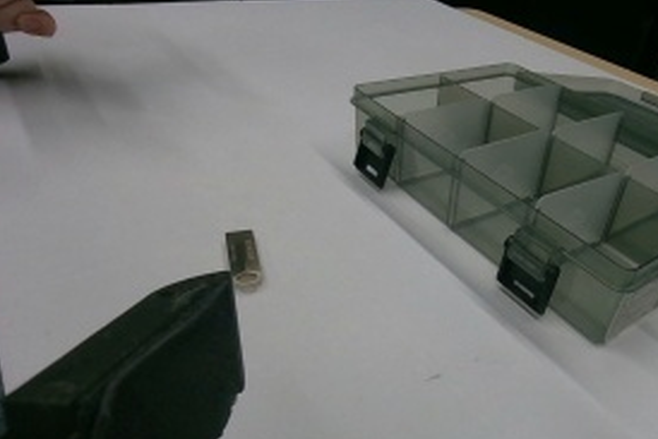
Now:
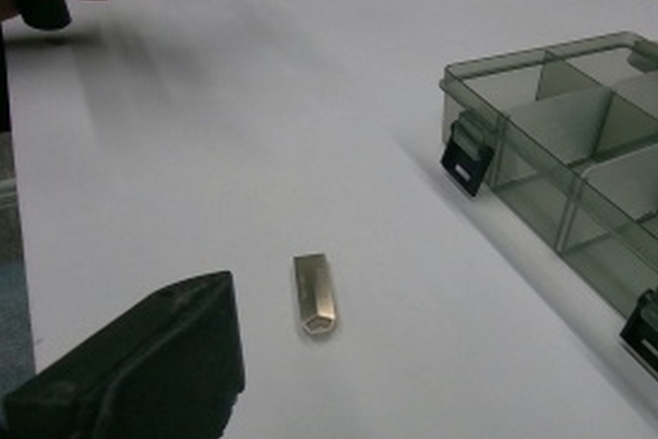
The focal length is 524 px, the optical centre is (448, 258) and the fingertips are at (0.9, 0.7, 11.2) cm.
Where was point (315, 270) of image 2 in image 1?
[244, 241]
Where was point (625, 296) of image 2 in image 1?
[499, 249]
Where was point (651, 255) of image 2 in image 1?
[513, 209]
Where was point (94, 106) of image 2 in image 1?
[32, 127]
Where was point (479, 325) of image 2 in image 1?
[383, 278]
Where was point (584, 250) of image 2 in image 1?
[473, 225]
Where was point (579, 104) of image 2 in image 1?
[466, 113]
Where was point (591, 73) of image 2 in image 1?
[481, 95]
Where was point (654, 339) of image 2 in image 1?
[520, 276]
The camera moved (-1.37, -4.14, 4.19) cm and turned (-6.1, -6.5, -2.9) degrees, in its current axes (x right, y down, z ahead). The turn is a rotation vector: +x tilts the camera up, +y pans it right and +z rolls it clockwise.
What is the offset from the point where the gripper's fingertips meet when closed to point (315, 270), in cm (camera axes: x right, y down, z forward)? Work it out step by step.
Match in image 1: (244, 241)
Lens distortion: small
Corrected for the turn = (244, 241) rotated by (6.1, 6.5, 2.9) degrees = (311, 178)
Shift in y = 178 - 270 = -92 px
Pixels from centre = 178 - 258 = -80 px
Depth = (focal length · move down - pixels from centre · move ahead) / shift = (524 · (-4.14) - (-80) · 4.19) / (-92) = (-2169.36 - (-335.2)) / (-92) = -1834.16 / (-92) = 19.9 cm
Right of the camera = (x - centre x) · depth / focal length = (315 - 448) · 19.9 / 524 = -5.1 cm
Down from the camera = (y - centre y) · depth / focal length = (270 - 258) · 19.9 / 524 = 0.5 cm
From the fingertips = (right, down, depth) - fingertips = (-5.1, 0.5, 19.9) - (0.9, 0.7, 11.2) = (-6.0, -0.2, 8.7) cm
Between the fingers? no
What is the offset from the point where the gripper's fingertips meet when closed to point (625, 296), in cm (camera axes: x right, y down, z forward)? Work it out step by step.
Match in image 1: (499, 249)
Lens distortion: small
Corrected for the turn = (499, 249) rotated by (6.1, 6.5, 2.9) degrees = (562, 196)
Shift in y = 196 - 296 = -100 px
Pixels from centre = 196 - 258 = -62 px
Depth = (focal length · move down - pixels from centre · move ahead) / shift = (524 · (-4.14) - (-62) · 4.19) / (-100) = (-2169.36 - (-259.78)) / (-100) = -1909.58 / (-100) = 19.1 cm
Right of the camera = (x - centre x) · depth / focal length = (625 - 448) · 19.1 / 524 = 6.5 cm
Down from the camera = (y - centre y) · depth / focal length = (296 - 258) · 19.1 / 524 = 1.4 cm
From the fingertips = (right, down, depth) - fingertips = (6.5, 1.4, 19.1) - (0.9, 0.7, 11.2) = (5.6, 0.7, 7.9) cm
Between the fingers? no
